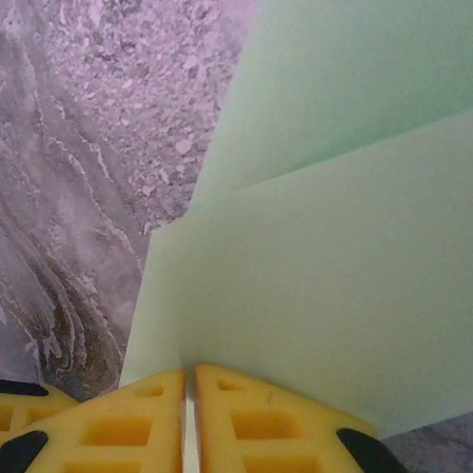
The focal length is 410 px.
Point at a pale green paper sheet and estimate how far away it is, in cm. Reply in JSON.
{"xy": [353, 280], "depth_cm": 6.4}
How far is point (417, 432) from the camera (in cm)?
6.8
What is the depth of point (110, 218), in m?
0.097
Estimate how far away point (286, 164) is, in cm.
6.7
